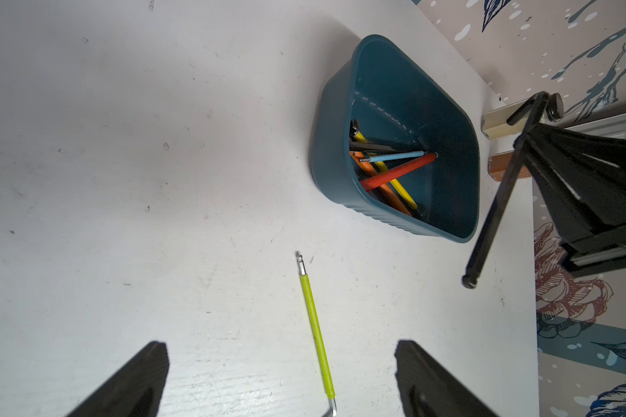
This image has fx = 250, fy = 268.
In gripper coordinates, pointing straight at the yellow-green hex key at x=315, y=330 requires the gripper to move down.
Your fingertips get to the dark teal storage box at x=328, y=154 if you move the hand 0.043 meters to the right, 0.025 meters up and 0.169 meters forward.
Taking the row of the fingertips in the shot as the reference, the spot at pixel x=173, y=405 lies below it.
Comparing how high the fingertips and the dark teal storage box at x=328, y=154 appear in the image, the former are lower.
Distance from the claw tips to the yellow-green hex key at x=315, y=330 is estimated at 0.175 meters.
